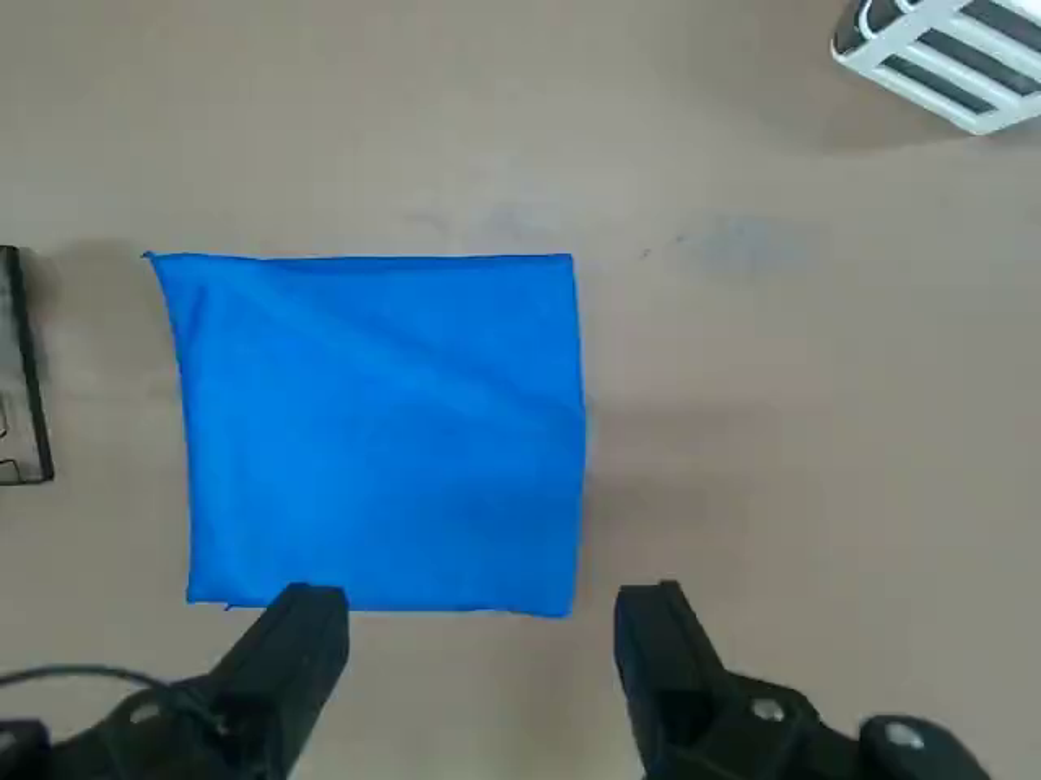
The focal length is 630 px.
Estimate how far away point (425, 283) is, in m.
0.579
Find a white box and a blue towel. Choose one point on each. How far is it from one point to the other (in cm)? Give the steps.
White box: at (952, 49), depth ≈ 47.2 cm
Blue towel: at (383, 429), depth ≈ 60.0 cm
Gap in the image plane ≈ 54.5 cm
Depth gap = 60.0 - 47.2 = 12.8 cm
Straight-line distance = √(gap in the image plane² + depth gap²) = √(54.5² + 12.8²) = 56.0 cm
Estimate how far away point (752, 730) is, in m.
0.087
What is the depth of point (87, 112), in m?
0.561
